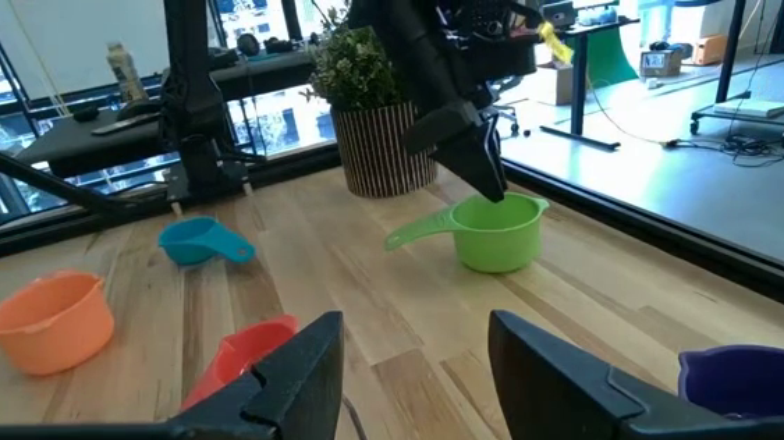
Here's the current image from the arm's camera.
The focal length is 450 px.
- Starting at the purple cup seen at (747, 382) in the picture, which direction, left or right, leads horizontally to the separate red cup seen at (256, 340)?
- left
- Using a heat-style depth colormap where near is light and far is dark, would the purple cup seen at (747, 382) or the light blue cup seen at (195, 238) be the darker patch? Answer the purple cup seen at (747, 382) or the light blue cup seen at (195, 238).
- the light blue cup
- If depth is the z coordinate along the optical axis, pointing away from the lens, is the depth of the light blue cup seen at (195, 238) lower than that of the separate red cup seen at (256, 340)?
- no
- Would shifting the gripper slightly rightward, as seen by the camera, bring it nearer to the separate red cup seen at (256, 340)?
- no
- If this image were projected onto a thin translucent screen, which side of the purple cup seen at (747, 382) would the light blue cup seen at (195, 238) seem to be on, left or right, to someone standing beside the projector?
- left
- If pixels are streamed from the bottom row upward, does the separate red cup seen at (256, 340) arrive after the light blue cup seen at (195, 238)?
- no
